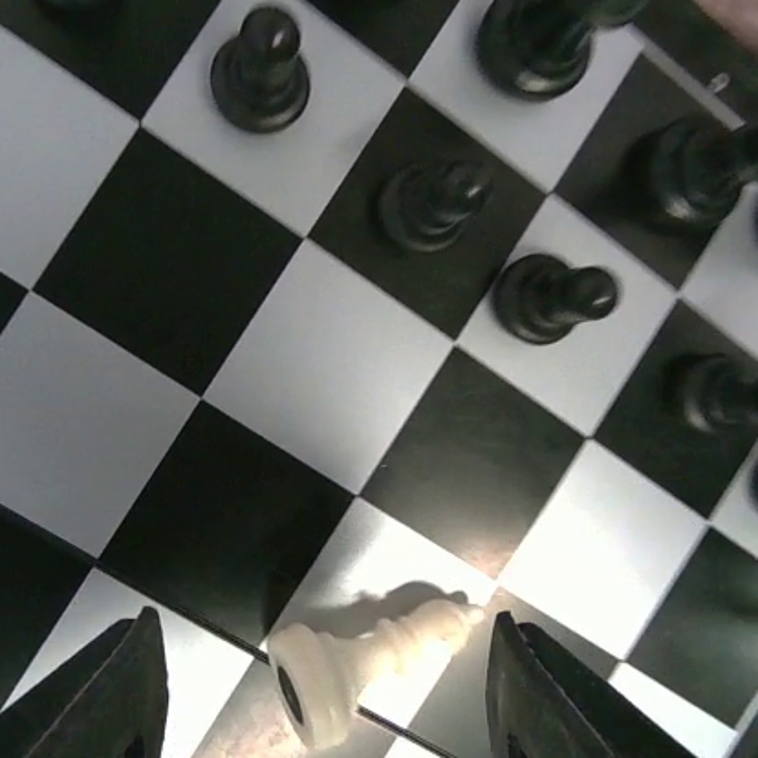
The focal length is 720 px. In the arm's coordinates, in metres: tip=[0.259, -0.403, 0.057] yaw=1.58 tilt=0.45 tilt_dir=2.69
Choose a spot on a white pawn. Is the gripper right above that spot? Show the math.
White pawn: pixel (324, 672)
Going straight down, the gripper lands at: (304, 609)
Gap right in the picture ~ 0.001 m
Gap up in the picture ~ -0.007 m
Picture right, in the arm's axes = (cos(yaw), sin(yaw)) = (cos(1.58), sin(1.58)) = (-0.009, 1.000)
Picture up, in the arm's axes = (-sin(yaw), cos(yaw)) = (-1.000, -0.009)
Move = gap right * picture right + gap up * picture up = 0.001 * (-0.009, 1.000) + (-0.007) * (-1.000, -0.009) = (0.007, 0.001) m
New position = tip + move = (0.259, -0.403) + (0.007, 0.001) = (0.266, -0.402) m
Length of the move = sqrt(0.007**2 + 0.001**2) = 0.007 m
Lined up (within 0.02 m)? 0.007 < 0.02, so yes
